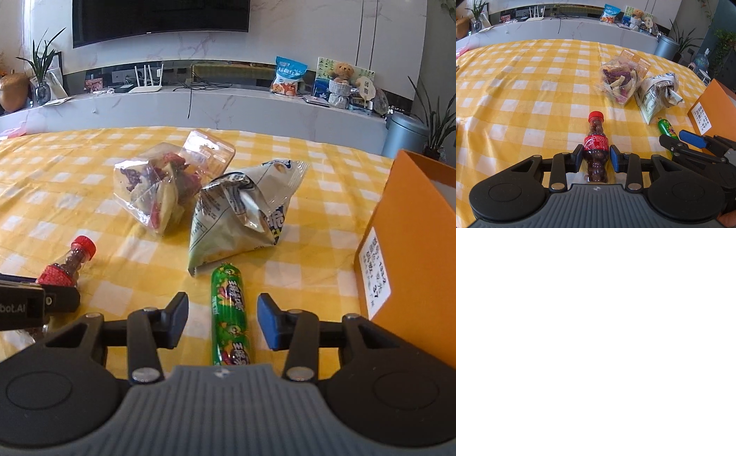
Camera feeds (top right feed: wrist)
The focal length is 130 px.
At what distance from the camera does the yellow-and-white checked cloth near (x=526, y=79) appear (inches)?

I'd estimate 9.3 inches.

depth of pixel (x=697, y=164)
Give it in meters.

0.093 meters, roughly.

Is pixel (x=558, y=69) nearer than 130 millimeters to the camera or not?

No.

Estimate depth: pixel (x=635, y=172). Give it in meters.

The depth is 0.074 meters.

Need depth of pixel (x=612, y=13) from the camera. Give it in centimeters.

I'd say 117.9 centimeters.

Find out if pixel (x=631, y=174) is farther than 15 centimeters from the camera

No.

